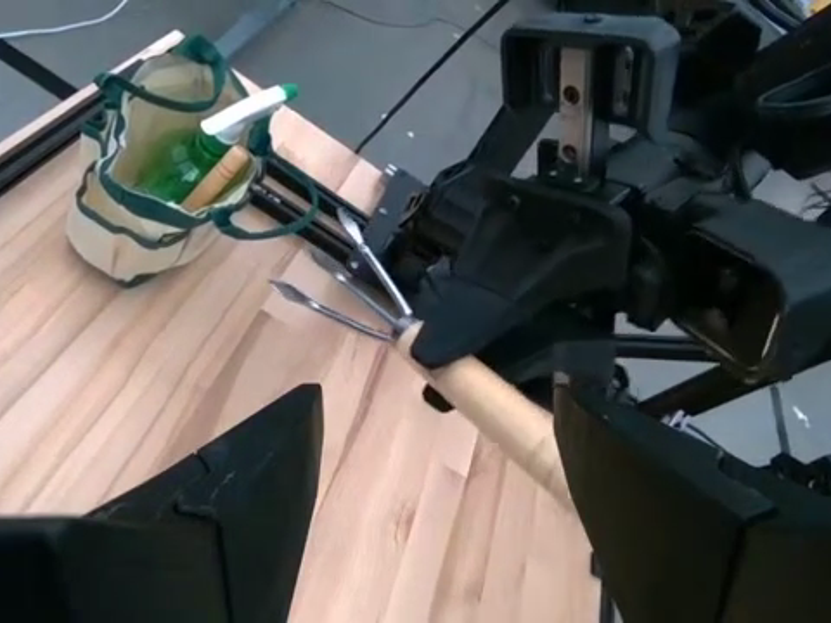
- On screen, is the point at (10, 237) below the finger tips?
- Nope.
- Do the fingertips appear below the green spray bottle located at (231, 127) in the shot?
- Yep.
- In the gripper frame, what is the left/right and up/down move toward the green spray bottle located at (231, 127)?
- Left 14.9 centimetres and up 4.5 centimetres.
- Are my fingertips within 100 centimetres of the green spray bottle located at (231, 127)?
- Yep.
